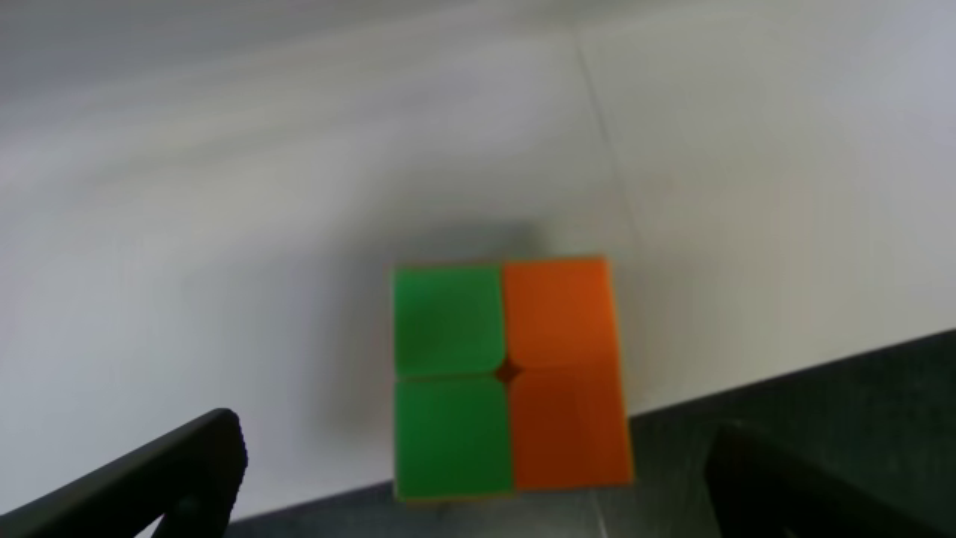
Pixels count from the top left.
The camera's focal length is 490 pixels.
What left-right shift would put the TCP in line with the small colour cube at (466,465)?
Left 2 mm
